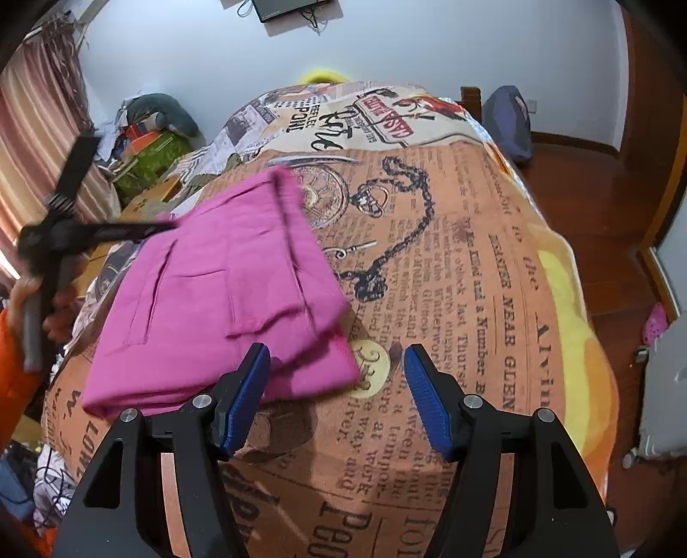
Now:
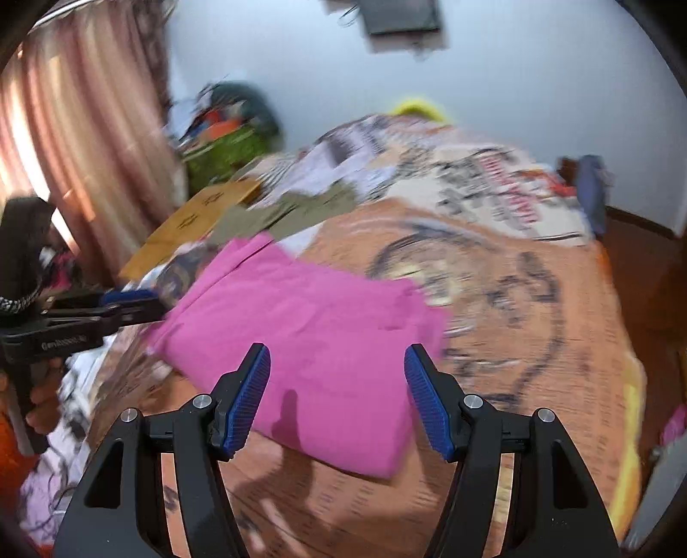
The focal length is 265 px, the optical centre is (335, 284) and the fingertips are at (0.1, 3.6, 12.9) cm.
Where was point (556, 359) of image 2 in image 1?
[426, 232]
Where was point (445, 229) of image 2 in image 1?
[313, 159]
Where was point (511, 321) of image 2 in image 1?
[371, 212]
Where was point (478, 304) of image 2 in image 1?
[337, 206]
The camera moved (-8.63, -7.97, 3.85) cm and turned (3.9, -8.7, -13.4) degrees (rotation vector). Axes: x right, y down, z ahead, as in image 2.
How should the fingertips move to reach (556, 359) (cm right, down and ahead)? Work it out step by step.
Same point in image 1: (426, 232)
Lens distortion: too large to triangulate
Depth by eye ≈ 18.0 cm
Right of the camera ≈ 21.2 cm
Down from the camera ≈ 7.1 cm
From the fingertips = (right, down, depth) - fingertips = (21.2, 7.1, 18.0) - (0.1, 3.6, 12.9) = (21.1, 3.5, 5.1) cm
If I closed now, would that point be between the fingertips? no
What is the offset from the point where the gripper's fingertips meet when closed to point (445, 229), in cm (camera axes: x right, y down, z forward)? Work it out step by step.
Same point in image 1: (313, 159)
Lens distortion: too large to triangulate
Depth by eye ≈ 30.5 cm
Right of the camera ≈ 13.7 cm
Down from the camera ≈ -6.9 cm
From the fingertips = (right, down, depth) - fingertips = (13.7, -6.9, 30.5) - (0.1, 3.6, 12.9) = (13.6, -10.5, 17.6) cm
If I closed now, would that point be between the fingertips? no
